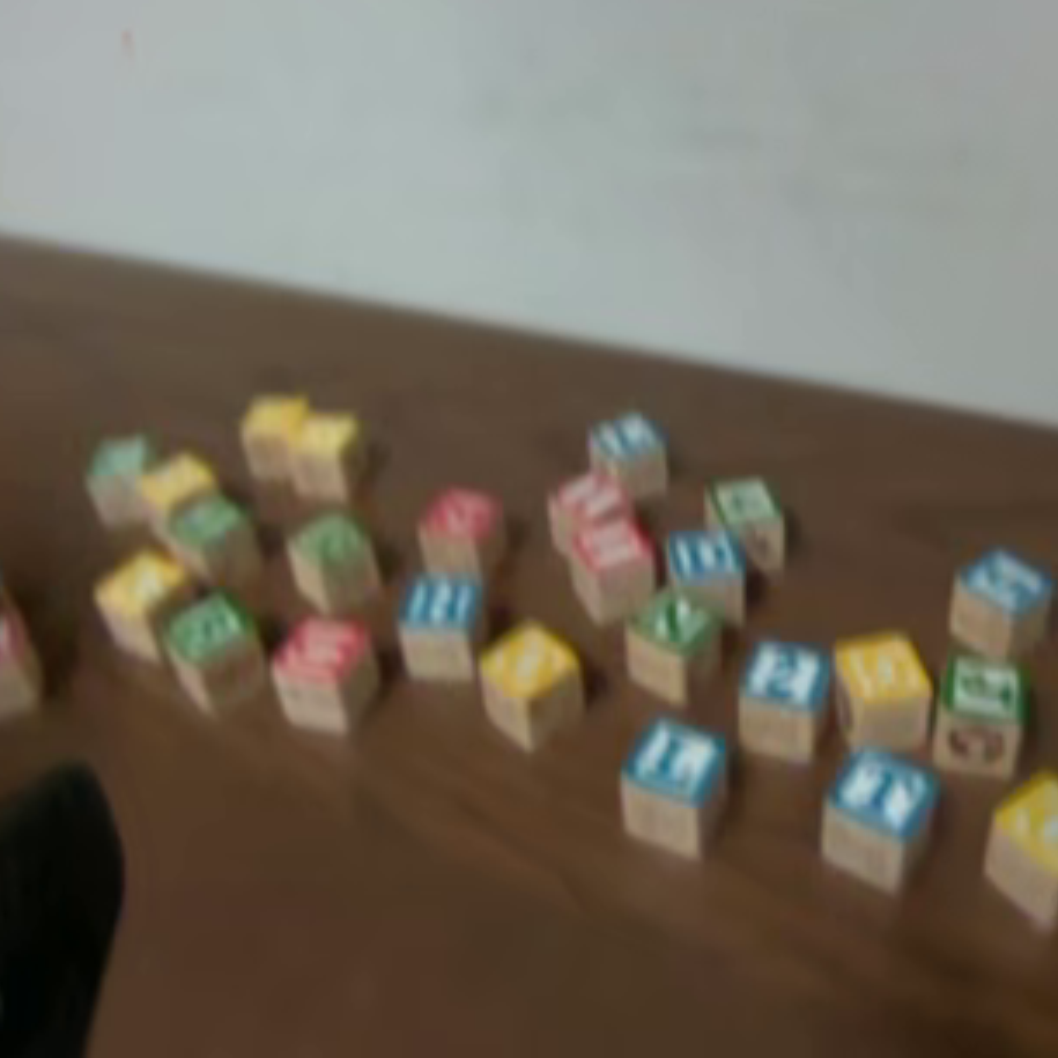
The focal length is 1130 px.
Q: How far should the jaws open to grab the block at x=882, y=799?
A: 37 millimeters
